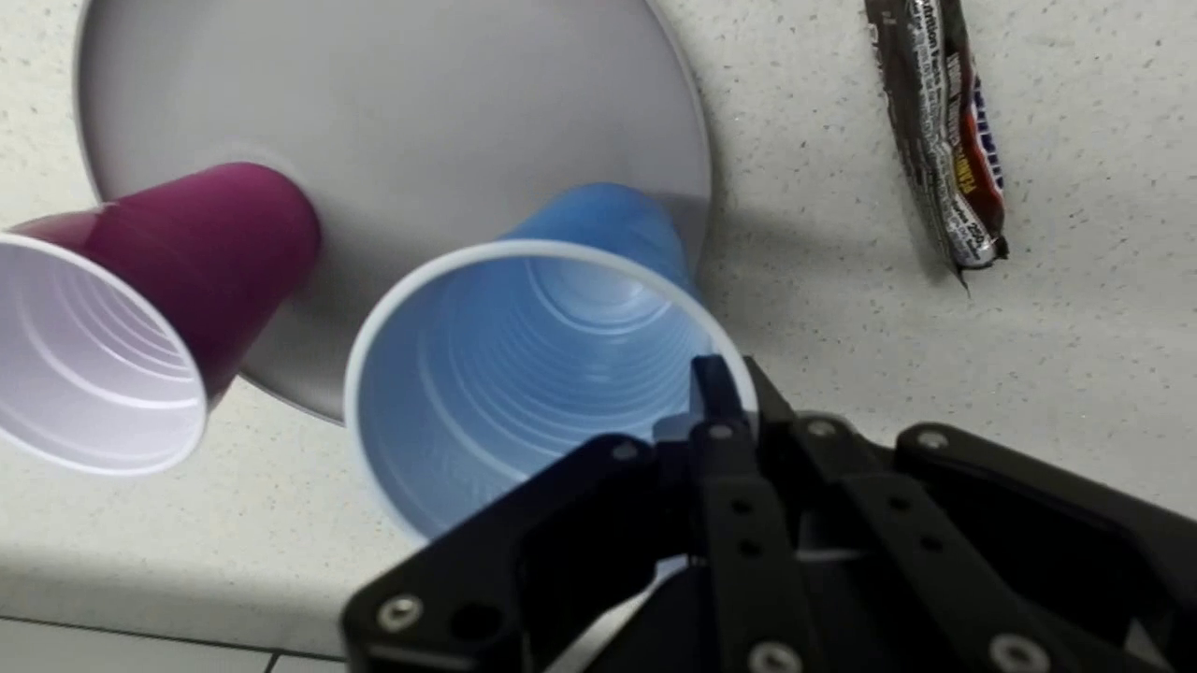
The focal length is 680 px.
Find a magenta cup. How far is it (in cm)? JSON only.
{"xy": [147, 281], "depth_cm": 20.2}
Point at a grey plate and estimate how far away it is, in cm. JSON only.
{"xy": [442, 108], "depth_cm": 28.4}
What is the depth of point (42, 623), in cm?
48.8
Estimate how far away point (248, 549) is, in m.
0.44
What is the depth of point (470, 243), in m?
0.32
